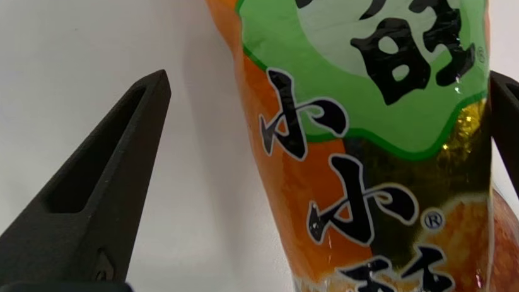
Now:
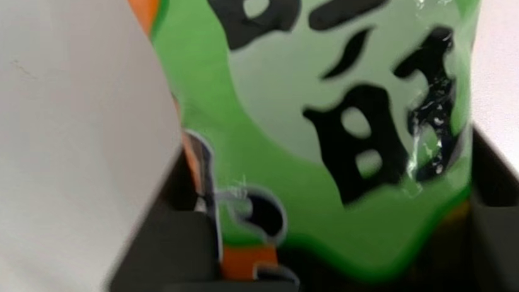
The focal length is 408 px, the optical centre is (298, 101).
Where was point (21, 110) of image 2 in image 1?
[70, 75]
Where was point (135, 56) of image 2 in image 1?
[176, 35]
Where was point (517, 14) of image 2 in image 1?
[507, 25]
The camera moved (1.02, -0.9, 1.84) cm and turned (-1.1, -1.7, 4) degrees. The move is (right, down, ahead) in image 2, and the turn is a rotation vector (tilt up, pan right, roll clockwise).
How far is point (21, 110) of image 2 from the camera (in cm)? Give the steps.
In image 1: (70, 75)
Lens distortion: small
Without the rotation = (70, 75) rotated by (1.1, 1.7, -4) degrees = (84, 83)
Parallax in x = 84 - 21 = 63 px
Pixels from centre = 84 - 298 = -214 px
Depth = (focal length · move right - pixels from centre · move ahead) / parallax = (408 · 1.02 - (-214) · 1.84) / 63 = (416.16 - (-393.76)) / 63 = 809.92 / 63 = 12.9 cm
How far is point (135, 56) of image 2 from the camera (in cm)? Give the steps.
In image 1: (176, 35)
Lens distortion: small
Without the rotation = (176, 35) rotated by (1.1, 1.7, -4) degrees = (184, 36)
Parallax in x = 184 - 135 = 49 px
Pixels from centre = 184 - 298 = -114 px
Depth = (focal length · move right - pixels from centre · move ahead) / parallax = (408 · 1.02 - (-114) · 1.84) / 49 = (416.16 - (-209.76)) / 49 = 625.92 / 49 = 12.8 cm
